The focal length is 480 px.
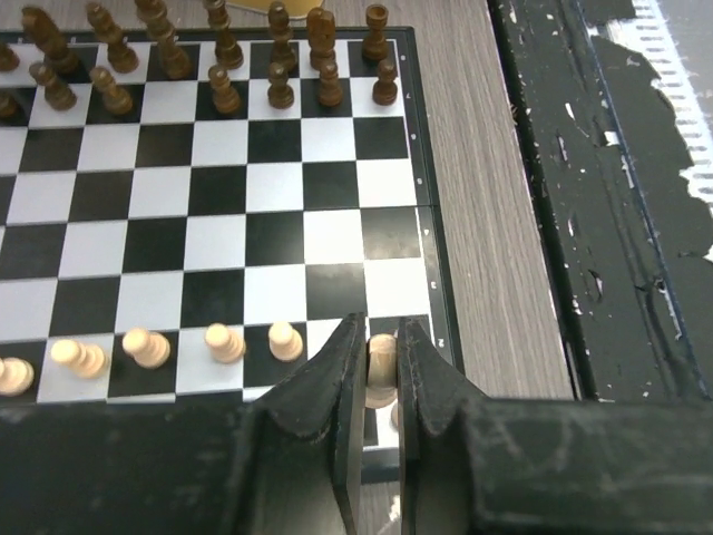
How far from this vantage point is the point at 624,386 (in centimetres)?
25.1

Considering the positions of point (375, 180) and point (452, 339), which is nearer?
point (452, 339)

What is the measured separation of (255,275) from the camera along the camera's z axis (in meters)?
0.258

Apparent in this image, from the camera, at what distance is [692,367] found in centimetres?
25.4

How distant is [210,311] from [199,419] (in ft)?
0.738

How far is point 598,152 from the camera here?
30.9 centimetres

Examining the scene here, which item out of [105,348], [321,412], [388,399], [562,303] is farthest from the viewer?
[562,303]

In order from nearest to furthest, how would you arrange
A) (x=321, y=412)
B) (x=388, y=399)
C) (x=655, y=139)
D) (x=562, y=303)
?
(x=321, y=412) < (x=388, y=399) < (x=562, y=303) < (x=655, y=139)

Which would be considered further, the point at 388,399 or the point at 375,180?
the point at 375,180

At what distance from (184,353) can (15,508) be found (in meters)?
0.222

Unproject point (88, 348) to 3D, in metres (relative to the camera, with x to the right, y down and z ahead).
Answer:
(-0.124, 0.037, 0.231)

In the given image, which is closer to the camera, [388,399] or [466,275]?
[388,399]

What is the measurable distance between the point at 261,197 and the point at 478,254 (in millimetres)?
130

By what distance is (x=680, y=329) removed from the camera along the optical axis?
0.864ft

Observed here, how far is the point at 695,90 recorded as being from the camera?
0.328 meters

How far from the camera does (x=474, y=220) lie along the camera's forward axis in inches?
11.44

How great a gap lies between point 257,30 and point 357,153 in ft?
0.383

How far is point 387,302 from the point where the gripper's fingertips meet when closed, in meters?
0.104

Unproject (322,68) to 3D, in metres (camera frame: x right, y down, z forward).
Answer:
(-0.019, -0.116, 0.281)

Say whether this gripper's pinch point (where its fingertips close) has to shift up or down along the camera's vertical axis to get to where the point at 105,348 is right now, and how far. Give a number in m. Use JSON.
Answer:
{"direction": "down", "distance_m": 0.021}

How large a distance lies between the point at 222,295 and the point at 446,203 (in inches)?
5.59

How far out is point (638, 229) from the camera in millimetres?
287

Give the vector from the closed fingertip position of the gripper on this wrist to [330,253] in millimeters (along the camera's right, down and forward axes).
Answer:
(-21, -26, 114)

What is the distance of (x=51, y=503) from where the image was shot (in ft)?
0.103

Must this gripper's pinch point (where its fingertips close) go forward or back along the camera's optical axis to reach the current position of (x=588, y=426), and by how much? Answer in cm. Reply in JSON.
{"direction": "back", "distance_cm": 11.7}

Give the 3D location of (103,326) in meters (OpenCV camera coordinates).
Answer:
(-0.126, 0.029, 0.247)

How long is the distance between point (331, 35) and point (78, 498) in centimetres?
30.2
